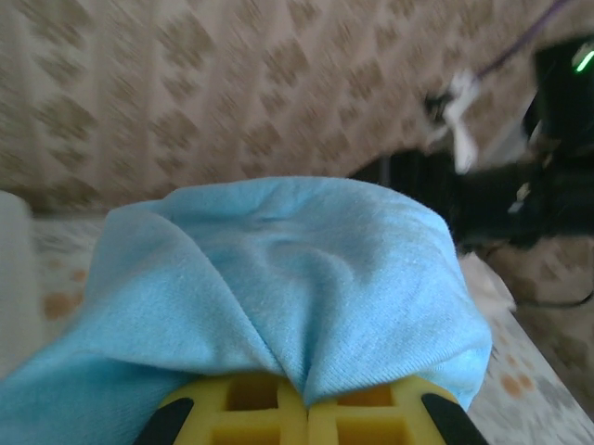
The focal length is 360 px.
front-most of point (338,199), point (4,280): Point (338,199).
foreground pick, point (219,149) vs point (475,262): Point (219,149).
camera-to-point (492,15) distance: 22.4 inches.
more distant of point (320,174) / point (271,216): Point (320,174).
